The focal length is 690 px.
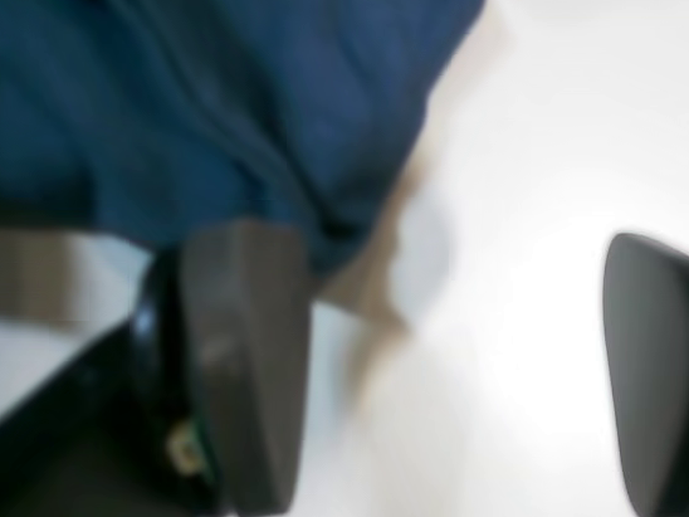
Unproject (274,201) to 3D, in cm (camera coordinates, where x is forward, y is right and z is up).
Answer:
(12.0, -1.1, 0.9)

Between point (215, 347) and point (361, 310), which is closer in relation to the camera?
point (215, 347)

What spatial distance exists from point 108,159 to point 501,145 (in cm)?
7.3

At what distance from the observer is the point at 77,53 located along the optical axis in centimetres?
12.9

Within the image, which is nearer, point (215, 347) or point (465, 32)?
point (215, 347)

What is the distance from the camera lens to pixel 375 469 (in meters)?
0.145

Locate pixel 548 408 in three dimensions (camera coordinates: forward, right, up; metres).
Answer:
(0.148, 0.046, -0.034)

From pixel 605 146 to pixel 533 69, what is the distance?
0.073ft

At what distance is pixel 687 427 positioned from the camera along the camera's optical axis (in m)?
0.074

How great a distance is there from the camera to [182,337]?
0.270 ft

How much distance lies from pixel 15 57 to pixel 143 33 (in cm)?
2.2

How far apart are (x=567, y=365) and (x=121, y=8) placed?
0.109 meters

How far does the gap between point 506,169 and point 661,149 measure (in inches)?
1.41

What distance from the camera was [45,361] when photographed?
0.138 metres

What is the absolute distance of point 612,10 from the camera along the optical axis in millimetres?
140

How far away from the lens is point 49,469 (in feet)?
0.226

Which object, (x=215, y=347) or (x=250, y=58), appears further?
(x=250, y=58)

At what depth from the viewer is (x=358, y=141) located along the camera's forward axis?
0.125m

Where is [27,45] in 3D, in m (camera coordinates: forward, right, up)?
(0.128, -0.051, 0.034)

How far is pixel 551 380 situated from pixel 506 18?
0.250 feet

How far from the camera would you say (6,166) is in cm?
13.0
